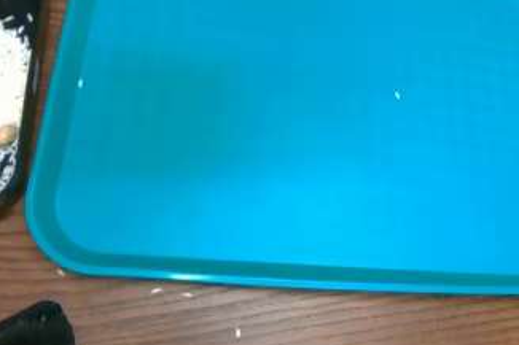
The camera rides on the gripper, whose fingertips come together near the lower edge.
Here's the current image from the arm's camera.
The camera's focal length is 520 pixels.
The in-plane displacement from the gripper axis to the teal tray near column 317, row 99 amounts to 0.001 metres to the left and 0.068 metres down.
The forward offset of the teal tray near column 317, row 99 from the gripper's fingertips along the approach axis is 0.299 metres.
